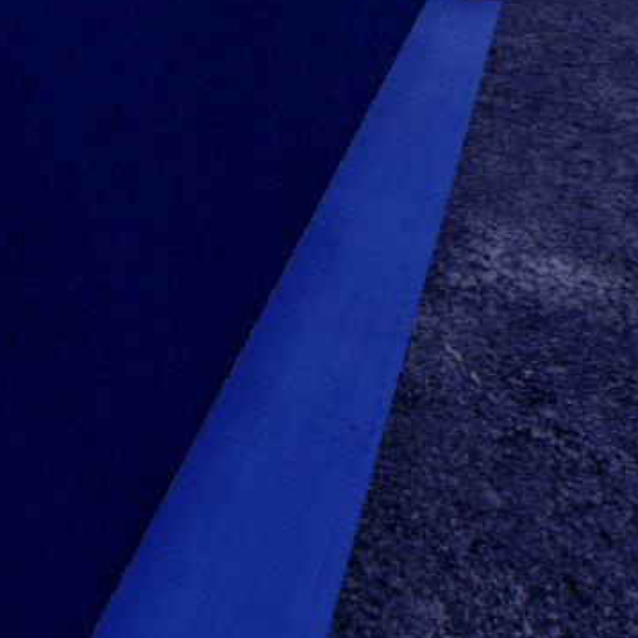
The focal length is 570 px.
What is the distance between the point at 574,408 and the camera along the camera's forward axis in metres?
1.94

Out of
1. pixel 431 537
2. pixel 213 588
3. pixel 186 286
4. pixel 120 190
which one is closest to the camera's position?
pixel 120 190

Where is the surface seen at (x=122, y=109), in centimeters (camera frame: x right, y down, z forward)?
(-29, -31, 80)

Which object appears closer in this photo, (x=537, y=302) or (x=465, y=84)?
(x=537, y=302)

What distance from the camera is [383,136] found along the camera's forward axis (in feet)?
9.58

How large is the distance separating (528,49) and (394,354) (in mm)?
2847

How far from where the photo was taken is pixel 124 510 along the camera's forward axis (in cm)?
126

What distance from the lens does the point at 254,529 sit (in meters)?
1.50

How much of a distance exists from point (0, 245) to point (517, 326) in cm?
187

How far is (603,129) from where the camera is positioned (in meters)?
3.19

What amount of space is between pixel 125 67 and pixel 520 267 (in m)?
1.92

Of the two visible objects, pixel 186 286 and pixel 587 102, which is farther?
pixel 587 102

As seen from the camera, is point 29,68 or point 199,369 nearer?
point 29,68

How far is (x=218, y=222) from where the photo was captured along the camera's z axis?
1338 mm

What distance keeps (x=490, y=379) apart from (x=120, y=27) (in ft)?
5.25

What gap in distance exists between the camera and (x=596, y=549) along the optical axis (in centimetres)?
164

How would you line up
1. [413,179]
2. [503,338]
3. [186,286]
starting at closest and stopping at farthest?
[186,286] → [503,338] → [413,179]

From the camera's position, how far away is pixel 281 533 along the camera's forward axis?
4.94 feet

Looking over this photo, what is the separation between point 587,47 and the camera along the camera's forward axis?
12.9 ft

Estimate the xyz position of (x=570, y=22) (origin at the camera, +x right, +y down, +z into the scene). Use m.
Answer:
(1.68, -2.04, 4.21)

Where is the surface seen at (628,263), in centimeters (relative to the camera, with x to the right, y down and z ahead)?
(117, -22, 246)

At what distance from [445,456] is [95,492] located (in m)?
1.06

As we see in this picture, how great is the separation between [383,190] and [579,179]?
936 millimetres
